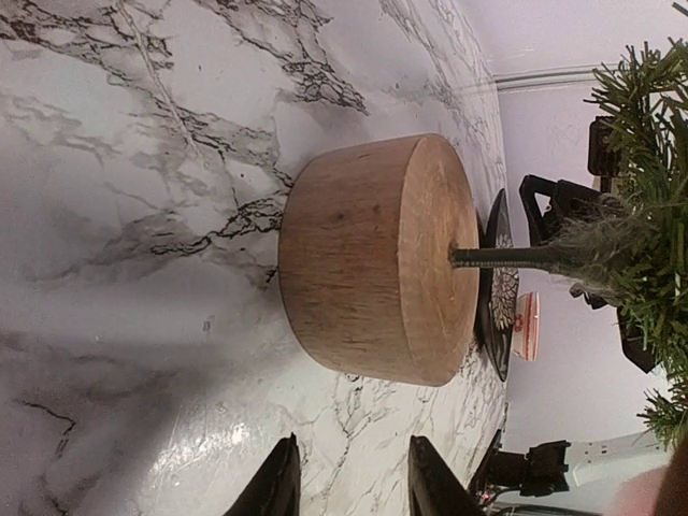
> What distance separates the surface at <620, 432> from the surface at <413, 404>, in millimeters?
That's roughly 688 millimeters.
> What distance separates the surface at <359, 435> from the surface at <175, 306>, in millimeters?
That's roughly 128 millimeters.
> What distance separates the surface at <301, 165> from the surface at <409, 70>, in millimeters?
That's roughly 162 millimeters.
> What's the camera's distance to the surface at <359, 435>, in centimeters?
About 18.0 centimeters.
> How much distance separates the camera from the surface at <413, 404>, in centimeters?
24.0 centimeters.
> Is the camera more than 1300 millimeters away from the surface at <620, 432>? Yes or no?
No.
